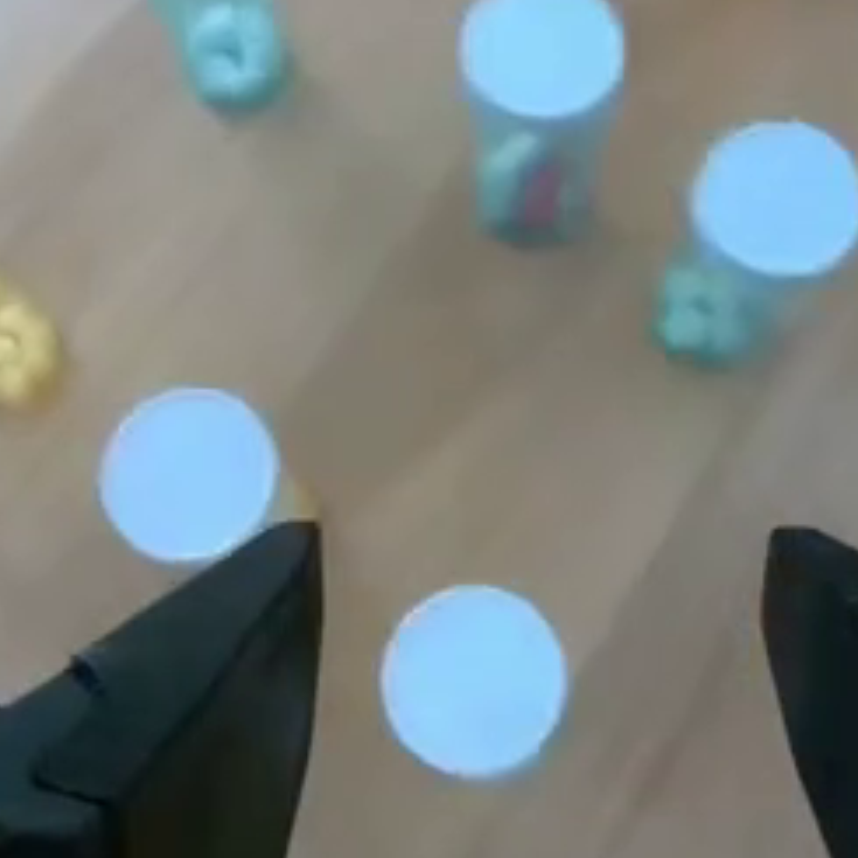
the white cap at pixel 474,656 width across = 2.6 cm
